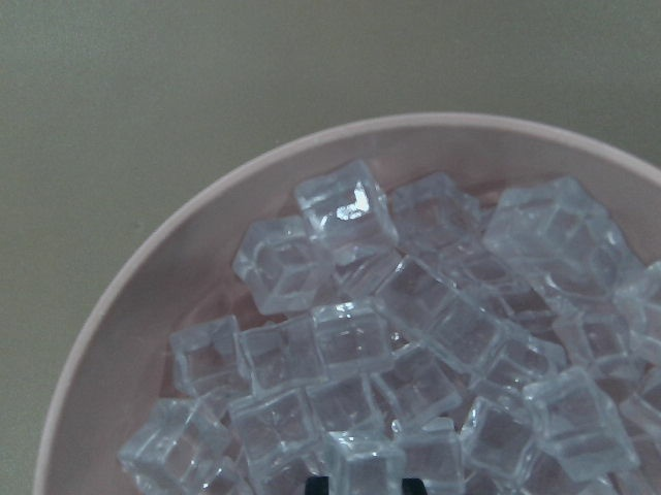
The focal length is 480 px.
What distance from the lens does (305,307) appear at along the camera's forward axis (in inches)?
6.12

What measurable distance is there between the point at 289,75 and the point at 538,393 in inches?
6.72

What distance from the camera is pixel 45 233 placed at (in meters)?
0.227

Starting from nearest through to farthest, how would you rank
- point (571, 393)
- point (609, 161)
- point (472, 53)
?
point (609, 161), point (571, 393), point (472, 53)

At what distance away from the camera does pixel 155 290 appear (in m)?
0.135

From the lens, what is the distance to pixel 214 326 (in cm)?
15.7

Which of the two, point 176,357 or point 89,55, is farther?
point 89,55

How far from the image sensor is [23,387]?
0.221m

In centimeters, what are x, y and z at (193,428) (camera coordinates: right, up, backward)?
(-4.3, -5.7, -15.2)

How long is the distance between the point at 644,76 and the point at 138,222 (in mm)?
240

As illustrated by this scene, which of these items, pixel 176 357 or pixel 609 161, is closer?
pixel 609 161

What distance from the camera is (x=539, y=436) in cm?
14.1

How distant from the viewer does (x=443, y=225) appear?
15.0 cm

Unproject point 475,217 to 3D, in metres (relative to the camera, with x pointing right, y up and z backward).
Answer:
(0.045, 0.010, -0.148)

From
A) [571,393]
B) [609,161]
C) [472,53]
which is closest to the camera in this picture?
[609,161]

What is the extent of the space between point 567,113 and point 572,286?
0.109 metres

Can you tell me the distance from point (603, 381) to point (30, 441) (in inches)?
9.32

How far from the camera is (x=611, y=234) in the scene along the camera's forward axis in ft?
0.443

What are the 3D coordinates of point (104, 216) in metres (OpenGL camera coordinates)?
(-0.106, 0.016, -0.226)

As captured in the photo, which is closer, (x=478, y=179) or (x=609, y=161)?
(x=609, y=161)

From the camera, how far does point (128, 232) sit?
22.4 centimetres

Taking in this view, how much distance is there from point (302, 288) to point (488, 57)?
5.76 inches

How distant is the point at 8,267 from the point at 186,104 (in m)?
0.114
